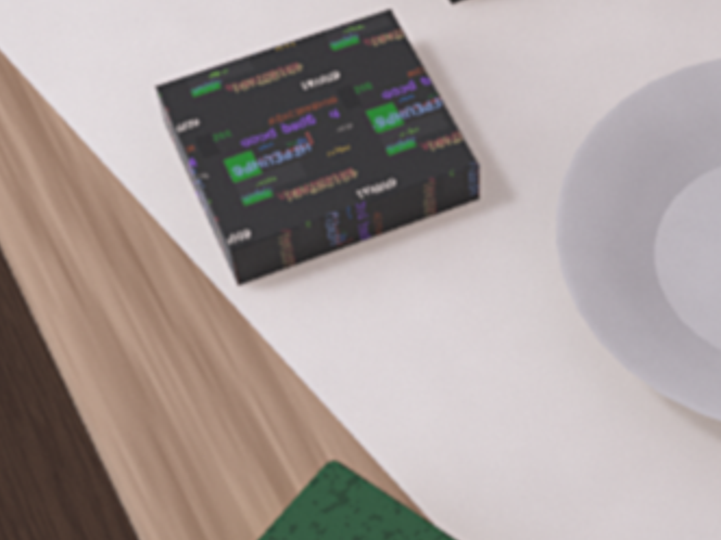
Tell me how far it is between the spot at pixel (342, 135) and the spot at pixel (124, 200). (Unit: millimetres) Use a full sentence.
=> The actual distance between the spot at pixel (342, 135) and the spot at pixel (124, 200) is close to 83 mm.
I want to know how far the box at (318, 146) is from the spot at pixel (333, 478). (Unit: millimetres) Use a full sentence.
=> Measured in 3D, the distance from the box at (318, 146) to the spot at pixel (333, 478) is 134 mm.
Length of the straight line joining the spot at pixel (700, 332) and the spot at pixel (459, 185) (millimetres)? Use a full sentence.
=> The segment joining the spot at pixel (700, 332) and the spot at pixel (459, 185) has a length of 100 mm.
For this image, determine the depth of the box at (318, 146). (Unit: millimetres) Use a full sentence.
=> The estimated depth of the box at (318, 146) from the camera is 605 mm.
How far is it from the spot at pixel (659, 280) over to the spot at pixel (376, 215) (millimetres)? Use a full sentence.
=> The segment joining the spot at pixel (659, 280) and the spot at pixel (376, 215) has a length of 100 mm.
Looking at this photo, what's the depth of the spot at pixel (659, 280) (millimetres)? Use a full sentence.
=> From where the picture was taken, the spot at pixel (659, 280) is about 585 mm away.
